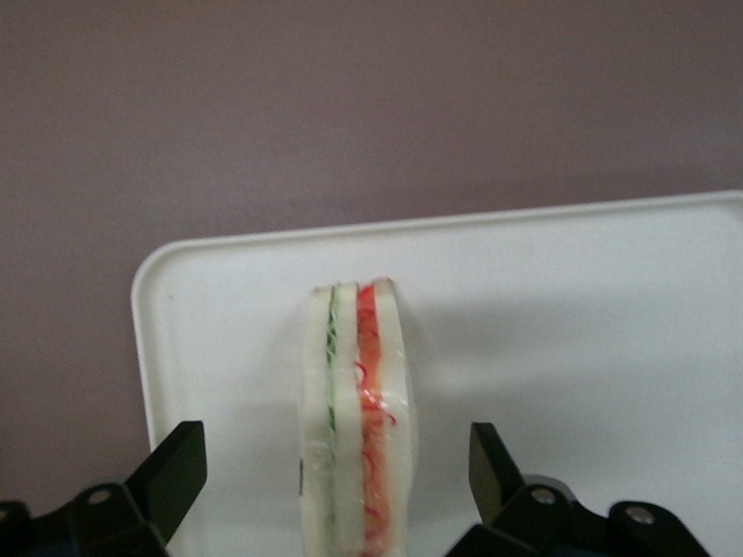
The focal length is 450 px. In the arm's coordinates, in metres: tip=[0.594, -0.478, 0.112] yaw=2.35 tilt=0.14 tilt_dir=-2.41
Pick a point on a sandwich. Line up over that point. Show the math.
Sandwich: at (354, 407)
Where the gripper would land: (344, 410)
Offset right in the picture: about 0.004 m
Offset up in the picture: about 0.000 m
Picture right, in the arm's axes = (cos(yaw), sin(yaw)) = (cos(2.35), sin(2.35)) = (-0.703, 0.711)
Picture up, in the arm's axes = (-sin(yaw), cos(yaw)) = (-0.711, -0.703)
Move = offset right * picture right + offset up * picture up = 0.004 * (-0.703, 0.711) + 0.000 * (-0.711, -0.703) = (-0.003, 0.003) m
New position = tip + move = (0.594, -0.478) + (-0.003, 0.003) = (0.591, -0.475) m
Distance to move = sqrt((-0.003)^2 + 0.003^2) = 0.004 m
Lined up before moving (within 0.02 m)? 0.004 < 0.02, so yes
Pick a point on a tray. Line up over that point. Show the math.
Tray: at (581, 325)
Where the gripper would land: (344, 410)
Offset right in the picture: about 0.138 m
Offset up in the picture: about 0.024 m
Picture right, in the arm's axes = (cos(yaw), sin(yaw)) = (cos(2.35), sin(2.35)) = (-0.703, 0.711)
Picture up, in the arm's axes = (-sin(yaw), cos(yaw)) = (-0.711, -0.703)
Move = offset right * picture right + offset up * picture up = 0.138 * (-0.703, 0.711) + 0.024 * (-0.711, -0.703) = (-0.114, 0.081) m
New position = tip + move = (0.594, -0.478) + (-0.114, 0.081) = (0.480, -0.397) m
Distance to move = sqrt((-0.114)^2 + 0.081^2) = 0.140 m
Lined up before moving (within 0.02 m)? 0.140 >= 0.02, so no
